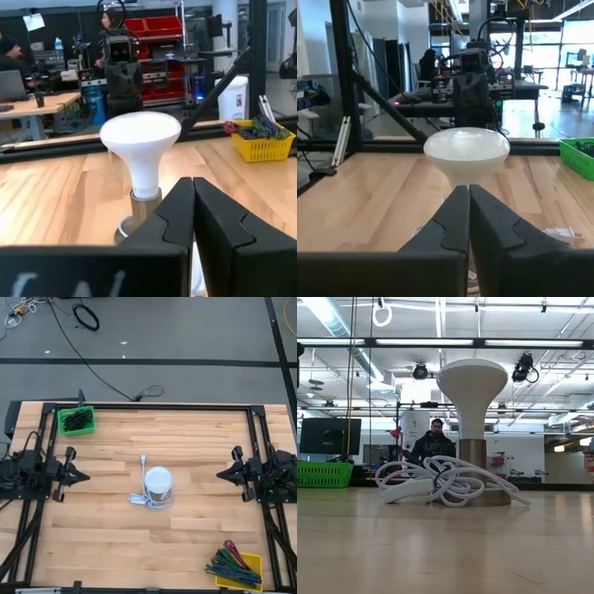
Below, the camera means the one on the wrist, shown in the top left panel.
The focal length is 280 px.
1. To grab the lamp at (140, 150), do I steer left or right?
Left
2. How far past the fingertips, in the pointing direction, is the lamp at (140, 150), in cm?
17.8 cm
